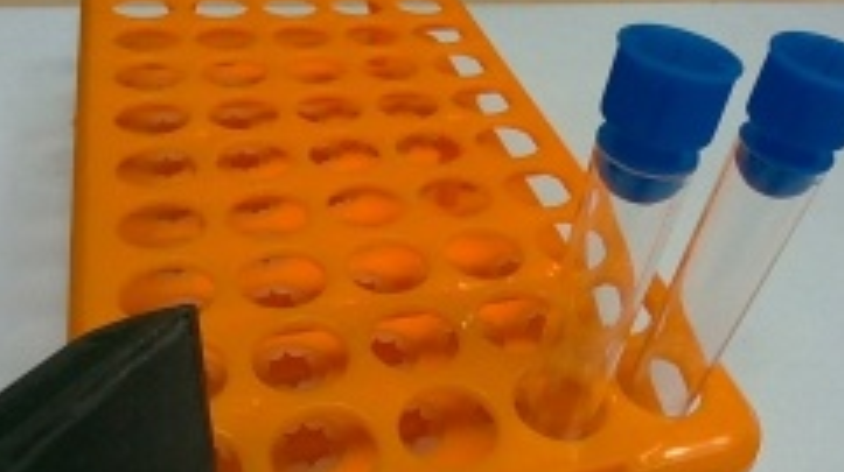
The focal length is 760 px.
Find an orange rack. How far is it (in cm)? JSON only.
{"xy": [330, 176], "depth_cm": 19.1}
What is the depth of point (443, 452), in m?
0.140
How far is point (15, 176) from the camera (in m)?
0.246
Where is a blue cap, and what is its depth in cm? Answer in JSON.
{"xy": [821, 82], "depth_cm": 10.0}
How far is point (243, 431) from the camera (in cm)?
13.3
